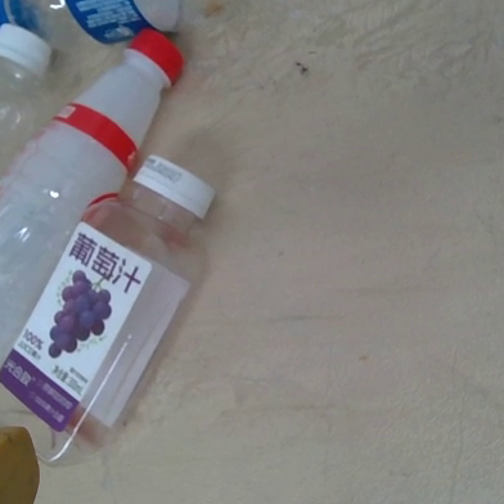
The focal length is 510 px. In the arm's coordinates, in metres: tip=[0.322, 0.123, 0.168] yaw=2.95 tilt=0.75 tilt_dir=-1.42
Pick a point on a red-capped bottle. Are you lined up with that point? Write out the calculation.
Red-capped bottle: at (30, 248)
Going straight down, the gripper lands at: (386, 415)
Offset right in the picture ≈ -0.168 m
Offset up in the picture ≈ 0.079 m
Picture right, in the arm's axes = (cos(yaw), sin(yaw)) = (cos(2.95), sin(2.95)) = (-0.982, 0.190)
Picture up, in the arm's axes = (-sin(yaw), cos(yaw)) = (-0.190, -0.982)
Move = offset right · picture right + offset up · picture up = -0.168 · (-0.982, 0.190) + 0.079 · (-0.190, -0.982) = (0.150, -0.109) m
New position = tip + move = (0.322, 0.123) + (0.150, -0.109) = (0.472, 0.014) m
Length of the move = √(0.150² + (-0.109)²) = 0.185 m
Lined up (within 0.02 m)? 0.185 ≥ 0.02, so no
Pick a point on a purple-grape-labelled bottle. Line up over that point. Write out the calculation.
Purple-grape-labelled bottle: at (115, 338)
Going straight down, the gripper lands at: (386, 415)
Offset right in the picture ≈ -0.122 m
Offset up in the picture ≈ 0.034 m
Picture right, in the arm's axes = (cos(yaw), sin(yaw)) = (cos(2.95), sin(2.95)) = (-0.982, 0.190)
Picture up, in the arm's axes = (-sin(yaw), cos(yaw)) = (-0.190, -0.982)
Move = offset right · picture right + offset up · picture up = -0.122 · (-0.982, 0.190) + 0.034 · (-0.190, -0.982) = (0.113, -0.057) m
New position = tip + move = (0.322, 0.123) + (0.113, -0.057) = (0.435, 0.066) m
Length of the move = √(0.113² + (-0.057)²) = 0.127 m
Lined up already (within 0.02 m)? 0.127 ≥ 0.02, so no
